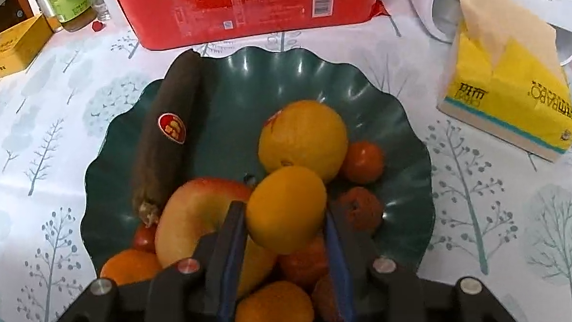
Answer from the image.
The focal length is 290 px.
What does the orange measure across? Answer in cm. A rough figure will do. 3 cm
Ranking the yellow-orange citrus and the red-yellow apple by distance from the camera, which comes out farther? The yellow-orange citrus
Can you tell how far the dark green wavy plate is from the camera? Answer in cm. A rough figure will do. 20 cm
How far is the yellow tissue pack from me, looking through this camera? Answer in cm. A rough figure will do. 18 cm
Which of the blackened banana and the orange is at the greater distance from the camera? The blackened banana
